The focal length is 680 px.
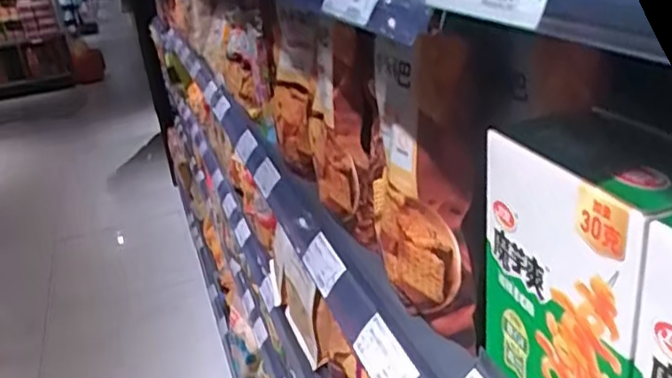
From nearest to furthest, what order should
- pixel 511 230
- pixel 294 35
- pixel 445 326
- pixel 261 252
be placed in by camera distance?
pixel 511 230 < pixel 445 326 < pixel 294 35 < pixel 261 252

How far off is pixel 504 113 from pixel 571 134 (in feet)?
0.413

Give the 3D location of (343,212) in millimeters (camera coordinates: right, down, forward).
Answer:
(8, 26, 752)

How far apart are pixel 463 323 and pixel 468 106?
180 millimetres

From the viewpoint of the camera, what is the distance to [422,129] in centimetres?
49.7

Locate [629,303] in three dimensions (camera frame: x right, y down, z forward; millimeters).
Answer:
(118, 46, 274)

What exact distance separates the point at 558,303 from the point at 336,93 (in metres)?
0.404

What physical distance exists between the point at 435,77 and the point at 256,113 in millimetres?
711

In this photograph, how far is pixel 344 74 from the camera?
0.659 m

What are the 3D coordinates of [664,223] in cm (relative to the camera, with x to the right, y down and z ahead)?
(11.9, 1.2, 24.7)

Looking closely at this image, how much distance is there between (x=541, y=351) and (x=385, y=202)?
0.806ft

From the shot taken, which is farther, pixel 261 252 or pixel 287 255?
pixel 261 252

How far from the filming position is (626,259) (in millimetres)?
271

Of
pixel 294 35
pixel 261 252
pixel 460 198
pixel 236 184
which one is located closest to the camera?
pixel 460 198

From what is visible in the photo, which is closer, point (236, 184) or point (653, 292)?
point (653, 292)

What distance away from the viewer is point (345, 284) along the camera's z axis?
706mm

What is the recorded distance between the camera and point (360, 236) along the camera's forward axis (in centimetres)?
74.1

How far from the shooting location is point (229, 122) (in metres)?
1.344

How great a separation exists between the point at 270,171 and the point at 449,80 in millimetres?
603

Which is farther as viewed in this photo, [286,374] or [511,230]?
[286,374]

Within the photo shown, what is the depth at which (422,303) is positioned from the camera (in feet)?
1.861

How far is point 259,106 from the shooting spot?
112.1 cm

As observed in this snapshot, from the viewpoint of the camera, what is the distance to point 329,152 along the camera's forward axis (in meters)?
0.724
